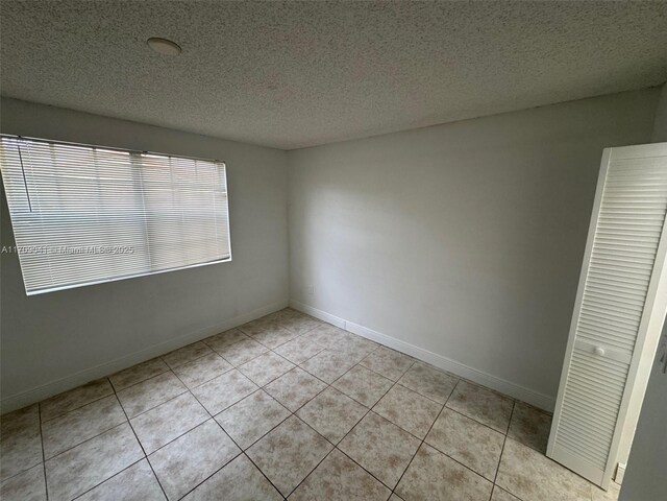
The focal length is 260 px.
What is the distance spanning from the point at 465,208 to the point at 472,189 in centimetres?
17

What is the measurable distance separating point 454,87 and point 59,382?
12.4ft

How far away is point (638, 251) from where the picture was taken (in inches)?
49.9

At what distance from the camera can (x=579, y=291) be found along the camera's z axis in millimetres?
1439

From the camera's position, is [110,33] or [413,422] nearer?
[110,33]

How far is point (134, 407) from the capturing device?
2039 millimetres

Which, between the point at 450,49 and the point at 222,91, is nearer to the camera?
the point at 450,49

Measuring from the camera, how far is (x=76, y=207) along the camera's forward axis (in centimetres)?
212

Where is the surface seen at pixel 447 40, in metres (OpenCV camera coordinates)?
(0.51, -0.94, 1.14)

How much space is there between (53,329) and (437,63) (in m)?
3.37

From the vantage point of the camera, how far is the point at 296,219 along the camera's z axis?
12.1 ft

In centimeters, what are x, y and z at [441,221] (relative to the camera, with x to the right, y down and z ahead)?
(101, -27, 239)

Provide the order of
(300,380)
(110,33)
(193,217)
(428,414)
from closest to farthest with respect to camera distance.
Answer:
1. (110,33)
2. (428,414)
3. (300,380)
4. (193,217)

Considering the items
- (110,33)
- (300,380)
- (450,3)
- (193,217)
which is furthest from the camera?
(193,217)

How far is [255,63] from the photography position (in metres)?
1.33

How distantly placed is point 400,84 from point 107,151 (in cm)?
250

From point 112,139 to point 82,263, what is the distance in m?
1.11

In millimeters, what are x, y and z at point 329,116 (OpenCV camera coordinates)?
(-30, -1117, 2131)

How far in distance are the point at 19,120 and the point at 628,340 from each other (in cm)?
407

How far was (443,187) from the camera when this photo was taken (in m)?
2.34

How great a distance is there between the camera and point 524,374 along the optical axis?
2104 millimetres

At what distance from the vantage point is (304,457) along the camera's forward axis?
164 centimetres

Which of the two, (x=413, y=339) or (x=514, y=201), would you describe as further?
(x=413, y=339)
